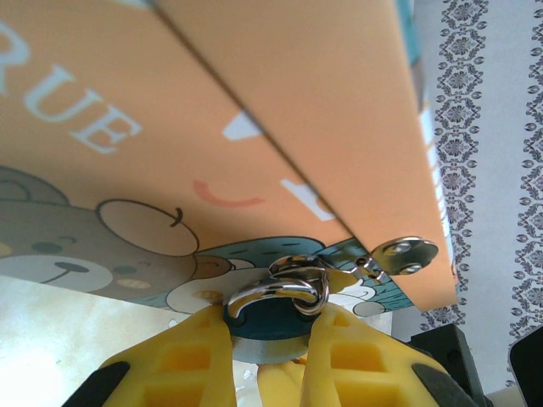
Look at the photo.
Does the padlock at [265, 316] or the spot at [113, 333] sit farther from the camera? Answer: That would be the spot at [113, 333].
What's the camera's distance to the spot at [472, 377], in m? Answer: 0.145 meters, roughly.
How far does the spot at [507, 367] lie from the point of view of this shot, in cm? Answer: It's roughly 53.6 centimeters from the lens.
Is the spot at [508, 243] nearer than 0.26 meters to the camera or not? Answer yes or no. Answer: No.
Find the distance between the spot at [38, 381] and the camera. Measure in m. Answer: That's 0.115 meters.
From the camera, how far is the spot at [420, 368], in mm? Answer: 62 millimeters from the camera.
